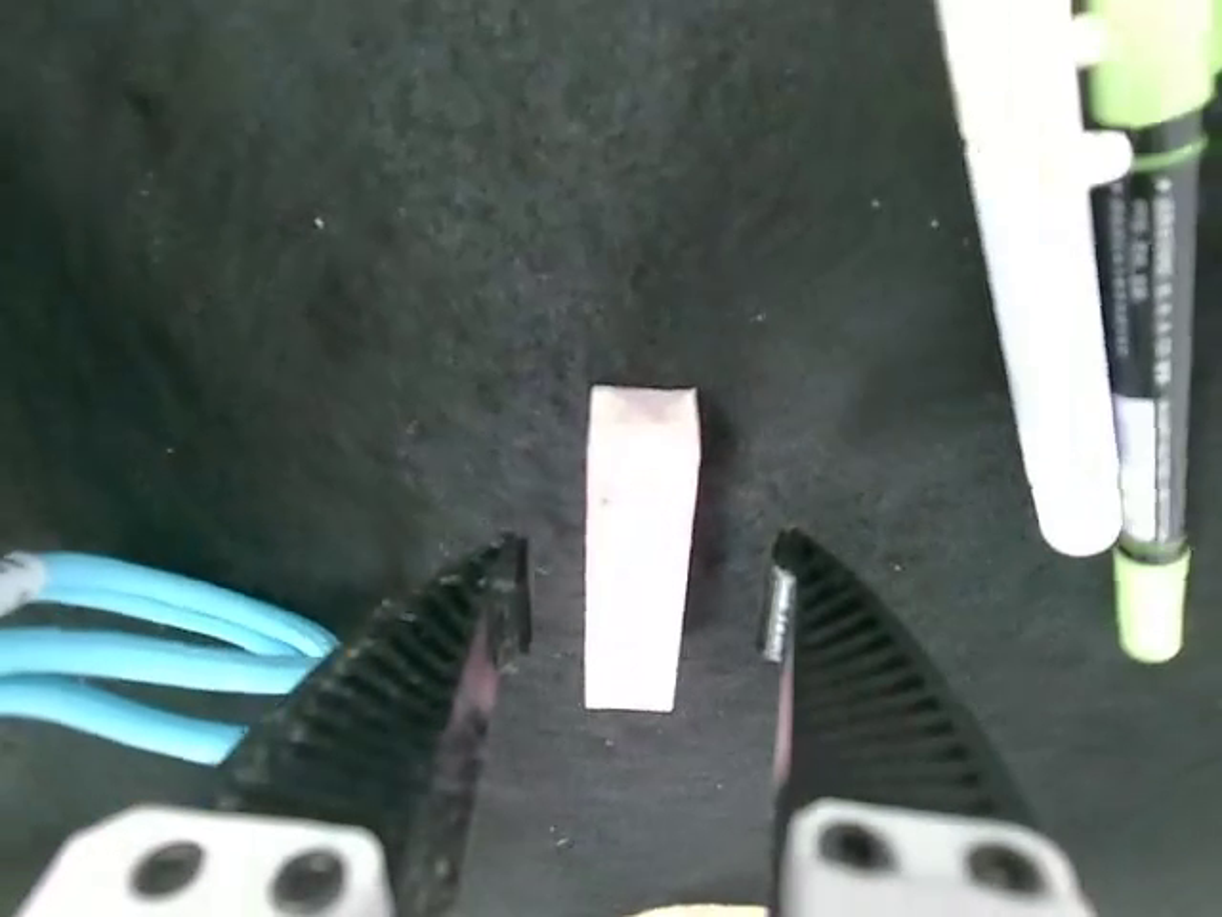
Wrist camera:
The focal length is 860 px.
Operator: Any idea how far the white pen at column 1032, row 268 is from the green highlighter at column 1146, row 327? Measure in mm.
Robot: Approx. 19 mm.
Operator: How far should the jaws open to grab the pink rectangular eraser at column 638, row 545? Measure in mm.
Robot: Approx. 16 mm.
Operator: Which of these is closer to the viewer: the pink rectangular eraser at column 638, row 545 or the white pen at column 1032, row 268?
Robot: The white pen.
